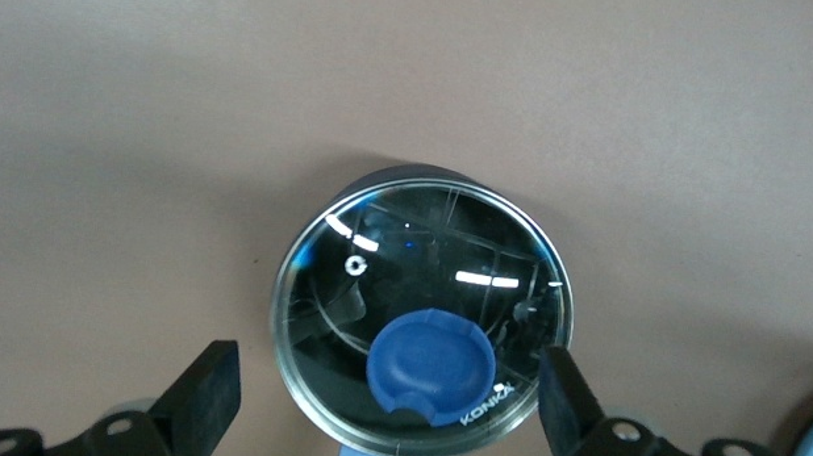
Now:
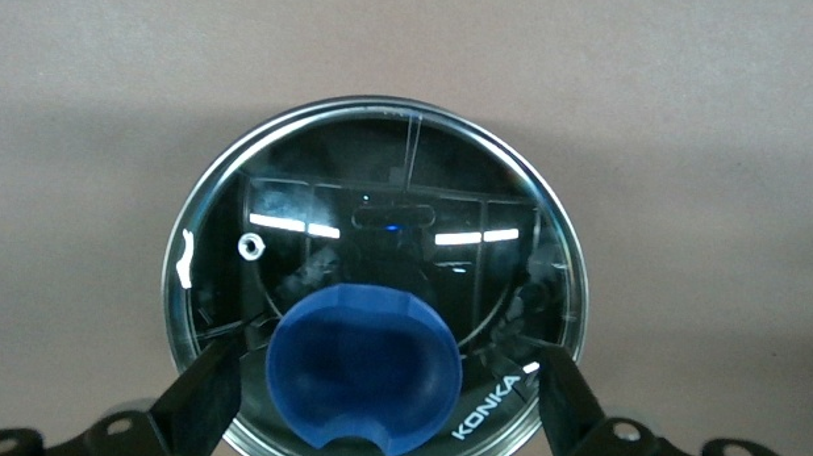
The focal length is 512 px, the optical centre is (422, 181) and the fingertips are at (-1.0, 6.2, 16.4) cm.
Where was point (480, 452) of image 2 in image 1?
[488, 433]
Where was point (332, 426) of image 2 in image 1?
[399, 399]
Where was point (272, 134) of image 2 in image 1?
[366, 195]
